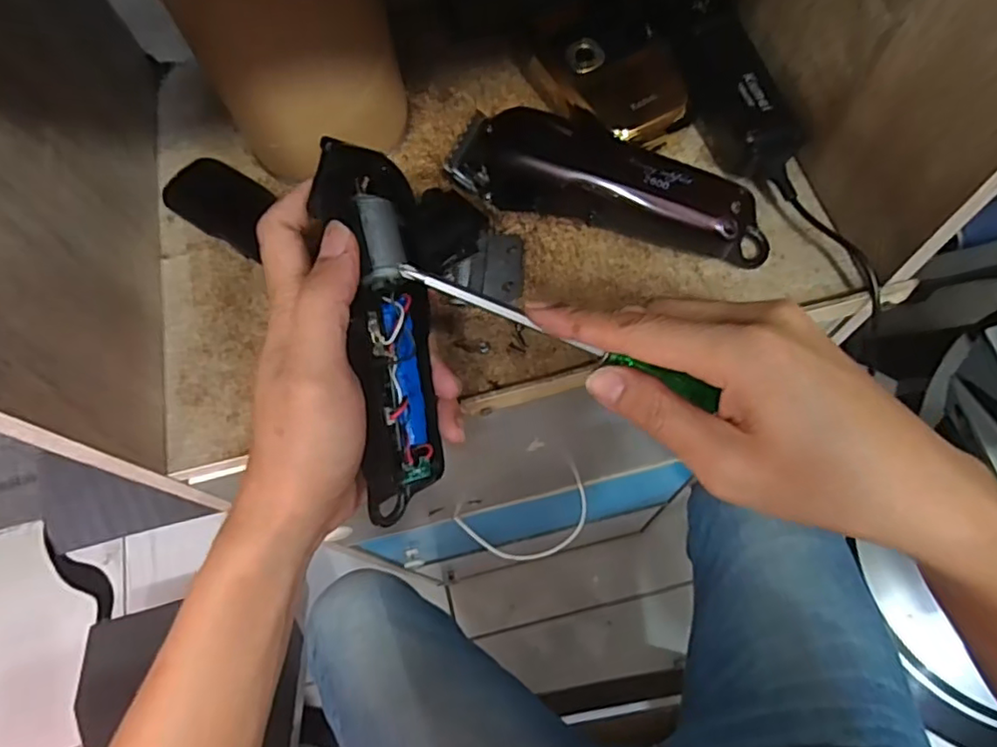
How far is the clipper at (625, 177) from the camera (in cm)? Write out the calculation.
Opposite edges: (443, 167), (770, 246)
True span ≈ 18.2 cm
Apparent span = √((770 - 443)² + (246 - 167)²) = 336 px
Focal length ≈ 620 px
Distance = focal length · true span / apparent span = 620 · 18.2 / 336 = 33.6 cm
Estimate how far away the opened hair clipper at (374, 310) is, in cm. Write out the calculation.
Opposite edges: (323, 138), (398, 520)
True span ≈ 17.8 cm
Apparent span = √((398 - 323)² + (520 - 138)²) = 389 px
Distance = focal length · true span / apparent span = 620 · 17.8 / 389 = 28.4 cm
